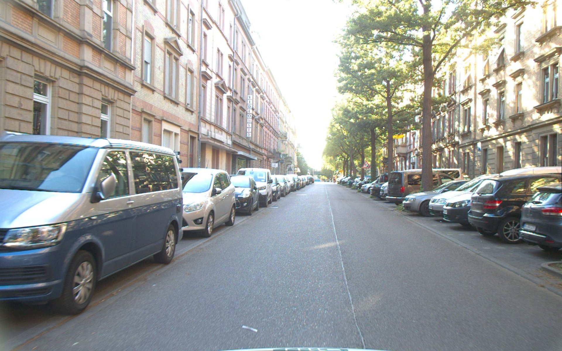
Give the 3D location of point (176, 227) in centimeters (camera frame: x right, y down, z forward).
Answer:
(-197, 94, 850)

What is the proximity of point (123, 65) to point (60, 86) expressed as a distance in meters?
4.35

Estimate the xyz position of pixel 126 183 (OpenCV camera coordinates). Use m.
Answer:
(-2.19, 0.14, 6.52)

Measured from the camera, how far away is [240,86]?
1798 inches

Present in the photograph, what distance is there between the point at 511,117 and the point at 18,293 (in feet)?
99.6

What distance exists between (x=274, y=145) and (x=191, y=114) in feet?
163

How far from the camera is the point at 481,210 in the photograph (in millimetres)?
11956

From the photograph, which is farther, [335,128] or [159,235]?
[335,128]

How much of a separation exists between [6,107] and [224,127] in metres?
26.0

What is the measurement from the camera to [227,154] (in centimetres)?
4105

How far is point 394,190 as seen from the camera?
24.8m

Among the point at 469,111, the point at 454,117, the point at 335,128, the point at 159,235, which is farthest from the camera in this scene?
the point at 335,128

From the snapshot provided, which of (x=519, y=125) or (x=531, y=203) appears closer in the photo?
(x=531, y=203)

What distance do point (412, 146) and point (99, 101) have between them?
2029 inches

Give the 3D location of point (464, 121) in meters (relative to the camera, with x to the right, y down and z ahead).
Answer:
(15.17, -4.11, 39.93)

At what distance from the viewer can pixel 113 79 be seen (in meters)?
17.5

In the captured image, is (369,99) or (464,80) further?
(369,99)

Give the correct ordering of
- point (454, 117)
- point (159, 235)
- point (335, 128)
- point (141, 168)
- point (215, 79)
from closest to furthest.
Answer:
1. point (141, 168)
2. point (159, 235)
3. point (215, 79)
4. point (454, 117)
5. point (335, 128)

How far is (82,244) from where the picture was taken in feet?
16.6

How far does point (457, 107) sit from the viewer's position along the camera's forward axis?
41.7 metres

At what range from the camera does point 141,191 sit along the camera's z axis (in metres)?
6.83

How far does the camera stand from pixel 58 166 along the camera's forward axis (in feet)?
22.1

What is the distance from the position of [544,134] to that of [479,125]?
436 inches
